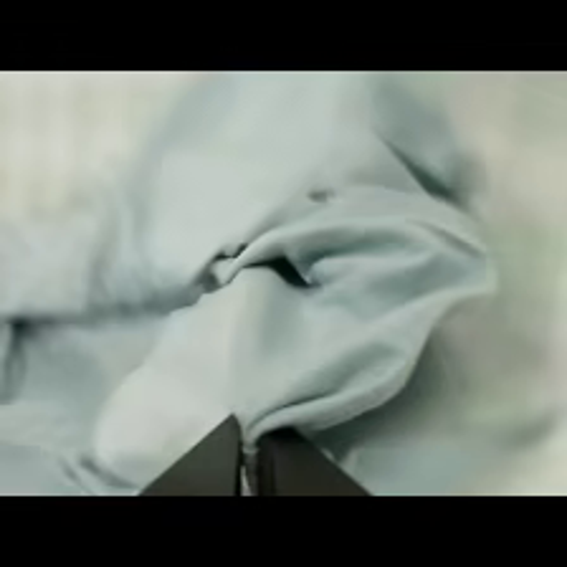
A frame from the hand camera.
What's the camera's distance to the spot at pixel (x=274, y=436)?
(a) 438 mm
(b) 103 mm
(c) 167 mm
(d) 270 mm
(c)

What's the camera's distance to the spot at pixel (x=216, y=459)?
(a) 151 mm
(b) 49 mm
(c) 28 mm
(d) 86 mm
(a)

What's the camera's distance to the spot at pixel (x=196, y=461)?
(a) 103 mm
(b) 71 mm
(c) 49 mm
(d) 149 mm
(d)

What's the camera's distance to the spot at pixel (x=337, y=474)?
(a) 288 mm
(b) 203 mm
(c) 142 mm
(d) 410 mm
(c)

How much distance lies between the spot at pixel (x=196, y=461) and the spot at pixel (x=337, y=474), point to point?
(a) 57 mm
(b) 36 mm
(b)

Report the point-to-point distance between the spot at pixel (x=274, y=436) and the spot at pixel (x=216, y=459).
(a) 35 mm
(b) 53 mm
(c) 23 mm
(c)

